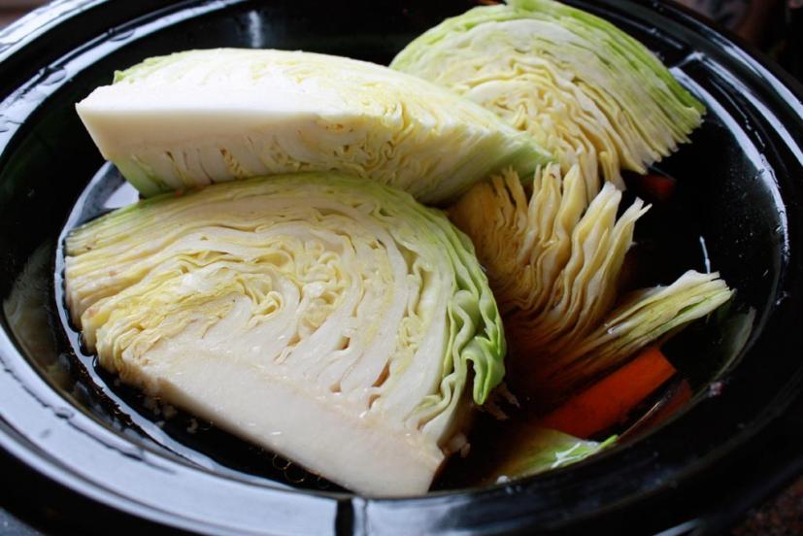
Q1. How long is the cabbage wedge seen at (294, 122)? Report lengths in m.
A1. 0.148m

